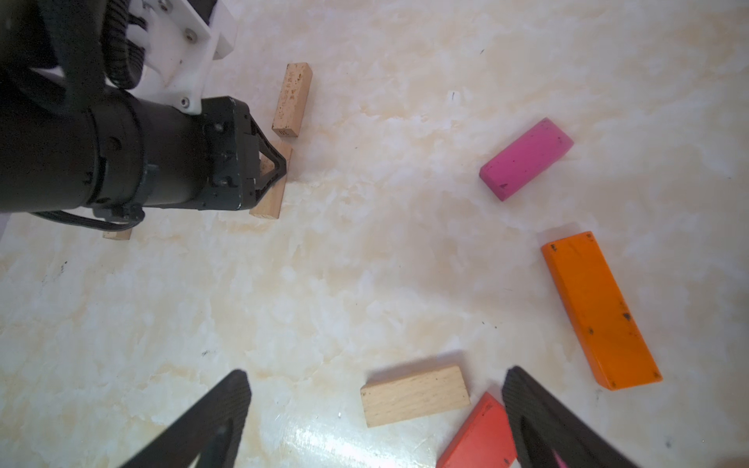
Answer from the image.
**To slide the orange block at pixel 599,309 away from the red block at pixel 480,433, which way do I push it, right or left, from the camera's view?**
right

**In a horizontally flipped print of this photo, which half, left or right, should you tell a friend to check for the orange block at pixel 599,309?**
left

